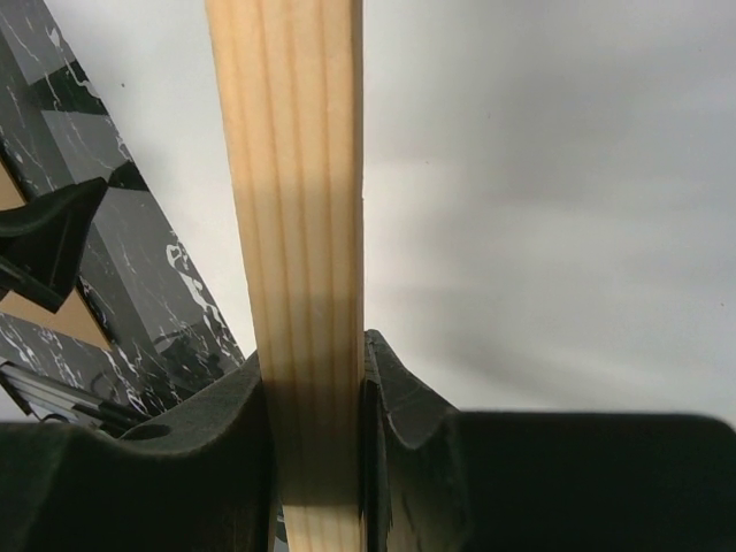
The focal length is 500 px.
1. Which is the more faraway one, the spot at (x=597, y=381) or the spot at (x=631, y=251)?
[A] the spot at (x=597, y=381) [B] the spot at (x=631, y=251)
A
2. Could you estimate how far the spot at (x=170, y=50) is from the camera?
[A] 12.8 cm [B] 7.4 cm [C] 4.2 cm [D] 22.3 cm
D
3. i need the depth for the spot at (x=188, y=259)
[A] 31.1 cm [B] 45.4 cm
A
